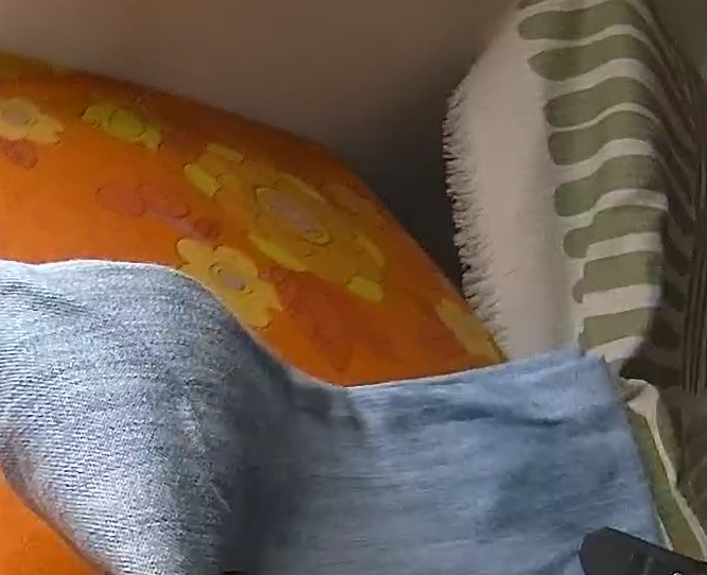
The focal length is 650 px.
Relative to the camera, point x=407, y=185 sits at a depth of 70.1 cm.
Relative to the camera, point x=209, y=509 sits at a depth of 10.9 cm.
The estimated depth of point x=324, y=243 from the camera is 44.9 cm.
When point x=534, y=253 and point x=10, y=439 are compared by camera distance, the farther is point x=534, y=253.
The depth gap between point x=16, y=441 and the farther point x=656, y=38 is 48.8 cm.
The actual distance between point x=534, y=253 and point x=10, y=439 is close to 51.7 cm.
